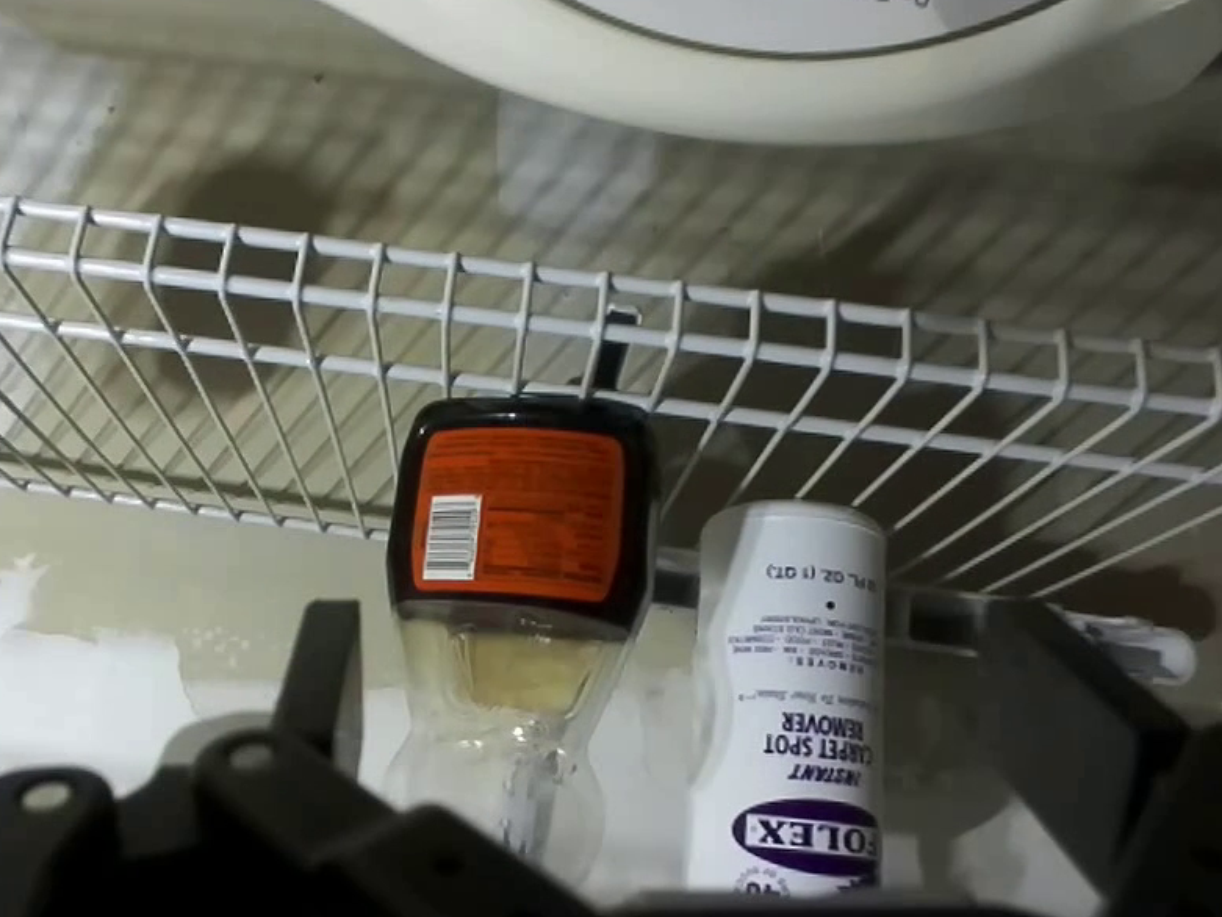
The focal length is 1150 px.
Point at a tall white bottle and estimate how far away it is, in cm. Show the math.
Location: (789, 617)
Opposite edges: (704, 694), (880, 703)
Size in pixels = sqrt((880 - 704)^2 + (703 - 694)^2) = 176 px
Real size: about 7.0 cm
Depth = focal length * real size / size in pixels = 1150 * 7.0 / 176 = 45.7 cm
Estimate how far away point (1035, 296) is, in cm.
76.1
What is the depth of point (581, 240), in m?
0.768
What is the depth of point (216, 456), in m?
0.702
